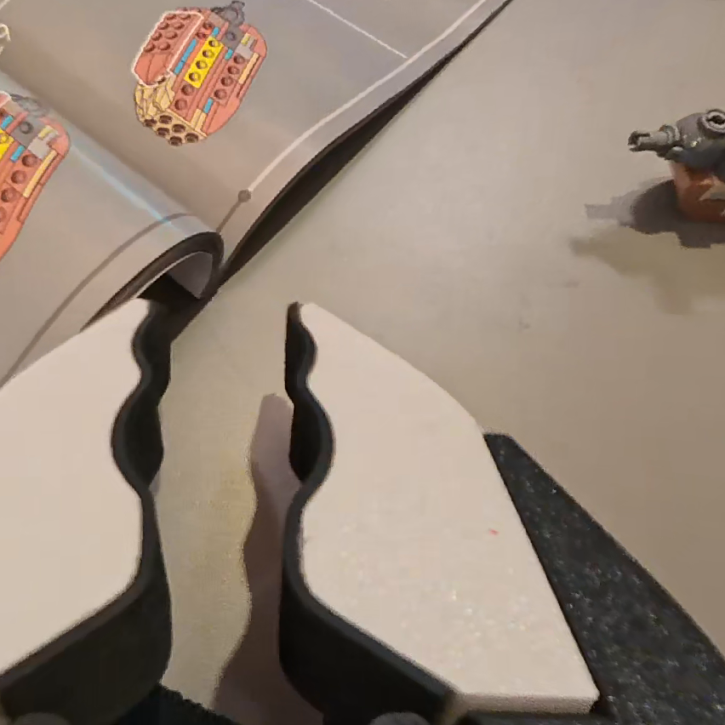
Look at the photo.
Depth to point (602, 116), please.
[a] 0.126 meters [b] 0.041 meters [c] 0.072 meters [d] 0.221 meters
[d]
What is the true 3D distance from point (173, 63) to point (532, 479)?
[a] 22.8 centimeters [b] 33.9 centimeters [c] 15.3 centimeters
[c]
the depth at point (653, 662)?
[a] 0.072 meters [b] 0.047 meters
[a]
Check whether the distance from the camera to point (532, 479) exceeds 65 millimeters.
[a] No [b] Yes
[b]
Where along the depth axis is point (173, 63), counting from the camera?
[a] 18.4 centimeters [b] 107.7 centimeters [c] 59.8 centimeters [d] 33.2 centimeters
[a]
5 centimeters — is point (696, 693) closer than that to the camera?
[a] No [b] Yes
[a]
